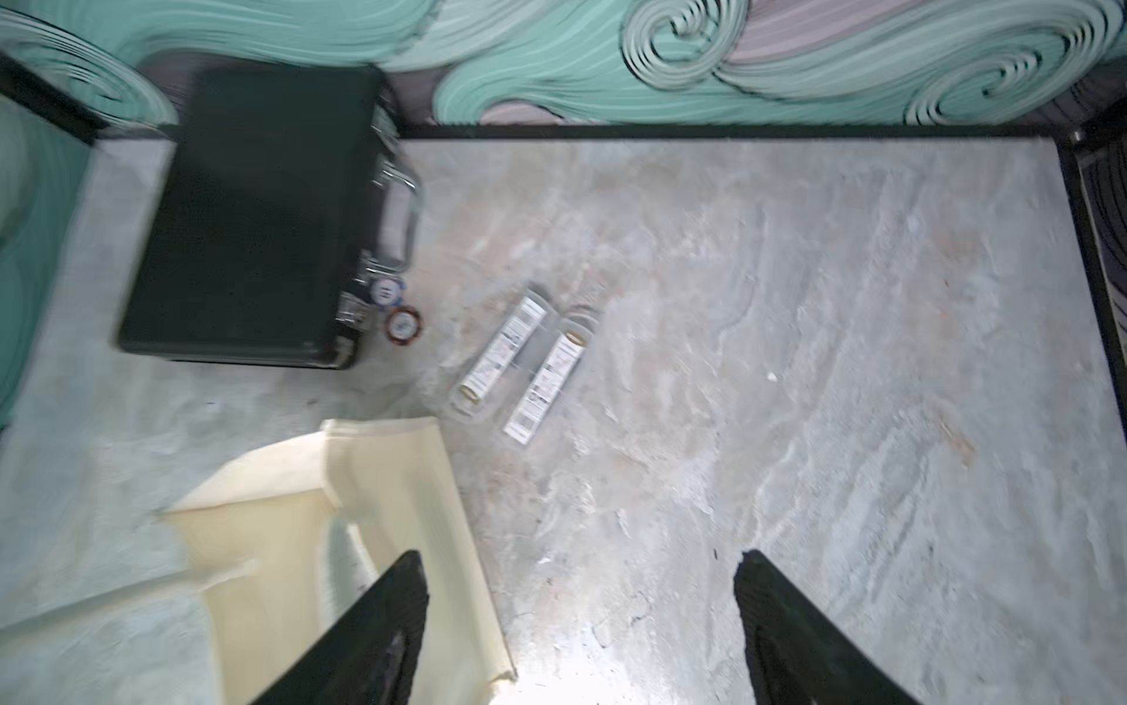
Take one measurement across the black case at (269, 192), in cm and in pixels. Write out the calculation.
Actual size ≈ 30.2 cm
Endpoints: (260, 363), (276, 64)
Size in pixels = √((276 - 260)² + (363 - 64)²) = 299 px
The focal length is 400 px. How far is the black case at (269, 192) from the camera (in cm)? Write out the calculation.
Depth = focal length × actual size / size in pixels = 400 × 30.2 / 299 = 40.4 cm
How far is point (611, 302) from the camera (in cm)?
41.5
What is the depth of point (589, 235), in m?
0.434
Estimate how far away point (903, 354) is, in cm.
39.6
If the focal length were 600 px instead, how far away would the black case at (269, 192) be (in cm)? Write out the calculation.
Depth = focal length × actual size / size in pixels = 600 × 30.2 / 299 = 60.6 cm
